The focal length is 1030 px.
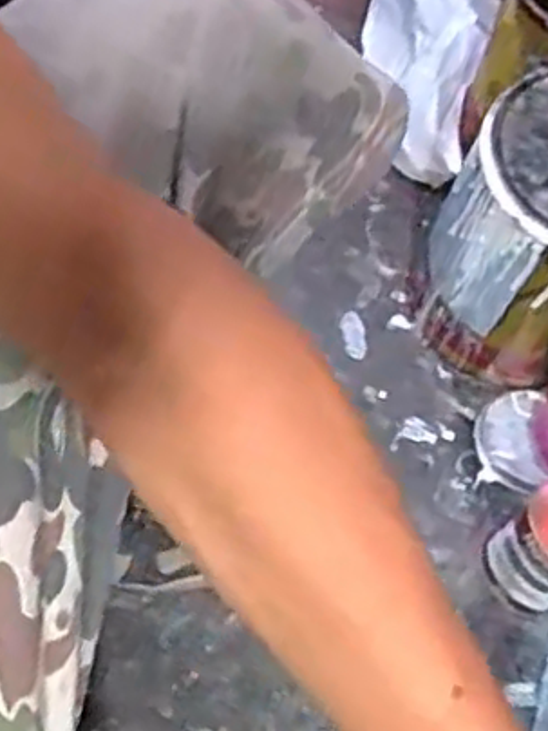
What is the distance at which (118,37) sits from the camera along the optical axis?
37.7 centimetres

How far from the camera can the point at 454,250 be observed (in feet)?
2.595

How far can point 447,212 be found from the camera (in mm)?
795

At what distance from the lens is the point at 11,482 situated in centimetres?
37.2

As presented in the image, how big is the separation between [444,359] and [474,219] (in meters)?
0.171

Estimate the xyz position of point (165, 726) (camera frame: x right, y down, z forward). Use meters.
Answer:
(-0.075, 0.246, 0.714)

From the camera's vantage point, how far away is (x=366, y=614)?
317 mm

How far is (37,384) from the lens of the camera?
0.374 metres

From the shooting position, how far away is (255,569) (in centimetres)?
32.7

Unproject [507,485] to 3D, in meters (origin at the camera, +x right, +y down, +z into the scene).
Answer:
(0.184, 0.094, 0.839)

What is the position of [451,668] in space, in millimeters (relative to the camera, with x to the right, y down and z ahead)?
(52, 90, 318)

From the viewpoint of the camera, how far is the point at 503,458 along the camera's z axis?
848 mm

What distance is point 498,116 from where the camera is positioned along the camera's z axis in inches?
29.23
